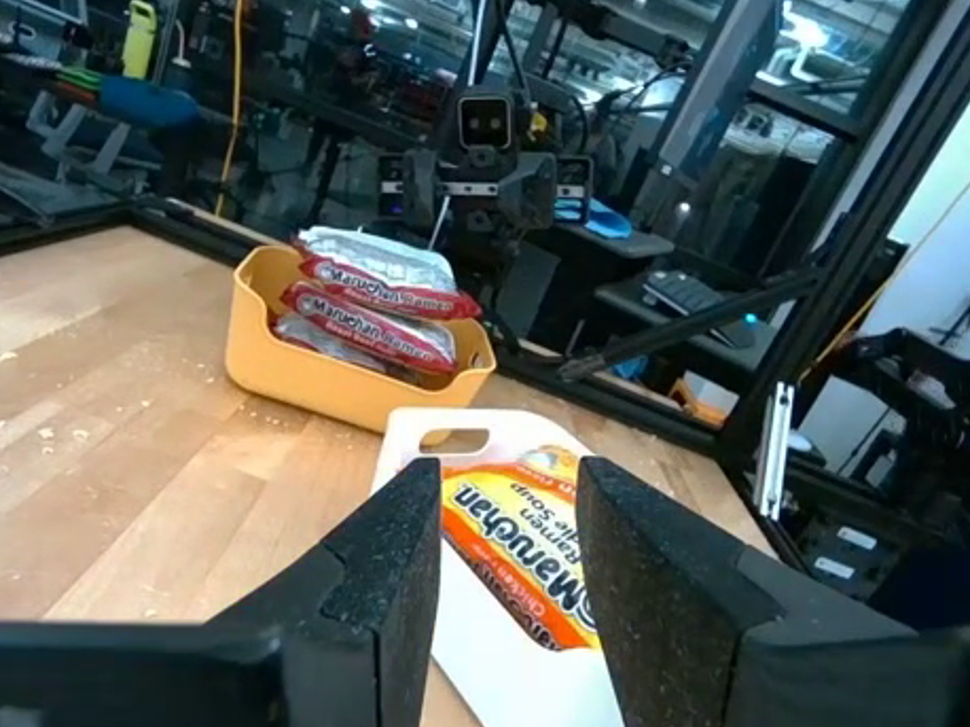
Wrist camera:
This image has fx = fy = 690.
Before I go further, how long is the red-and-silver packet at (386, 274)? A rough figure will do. That's around 13 cm.
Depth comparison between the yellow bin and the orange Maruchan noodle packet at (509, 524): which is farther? The yellow bin.
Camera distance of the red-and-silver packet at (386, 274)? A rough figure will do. The red-and-silver packet at (386, 274) sits about 50 cm away.
